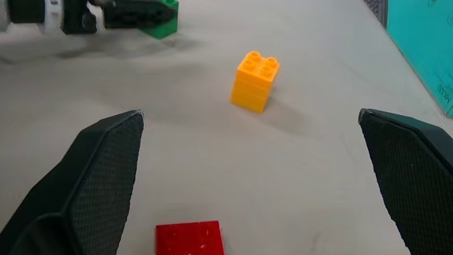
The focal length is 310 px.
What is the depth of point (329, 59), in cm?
35.4
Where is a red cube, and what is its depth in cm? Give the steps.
Location: (189, 250)
Edges: (156, 249), (222, 249)
Size in pixels = 222 - 156 = 66 px
Real size ≈ 3.0 cm
Depth = focal length × real size / size in pixels = 310 × 3.0 / 66 = 14.1 cm
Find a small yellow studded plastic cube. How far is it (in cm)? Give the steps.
Location: (256, 72)
Edges: (244, 107), (262, 57)
Size in pixels = √((262 - 244)² + (107 - 57)²) = 53 px
Real size ≈ 4.5 cm
Depth = focal length × real size / size in pixels = 310 × 4.5 / 53 = 26.3 cm
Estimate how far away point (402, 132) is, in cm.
7.9
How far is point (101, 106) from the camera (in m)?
0.24
